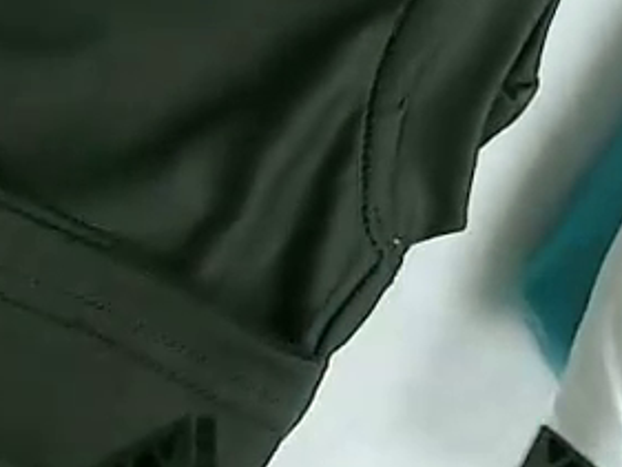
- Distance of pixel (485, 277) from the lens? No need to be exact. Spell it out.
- twenty-five centimetres
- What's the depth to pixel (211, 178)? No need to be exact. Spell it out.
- twenty-four centimetres
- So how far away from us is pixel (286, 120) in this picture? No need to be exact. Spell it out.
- twenty-four centimetres
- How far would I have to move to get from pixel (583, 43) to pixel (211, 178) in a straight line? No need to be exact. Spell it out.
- nine centimetres
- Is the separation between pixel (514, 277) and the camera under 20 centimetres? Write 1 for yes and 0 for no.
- 0
